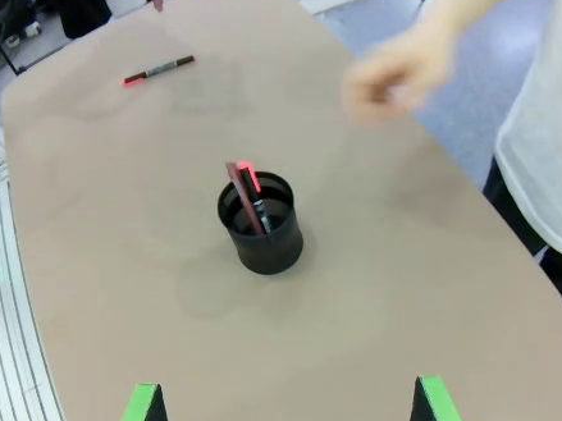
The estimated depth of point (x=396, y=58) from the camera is 18.8 inches.
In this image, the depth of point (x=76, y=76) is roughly 32.2 inches.
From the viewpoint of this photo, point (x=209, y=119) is 27.5 inches away.
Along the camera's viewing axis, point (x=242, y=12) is 33.0 inches out.
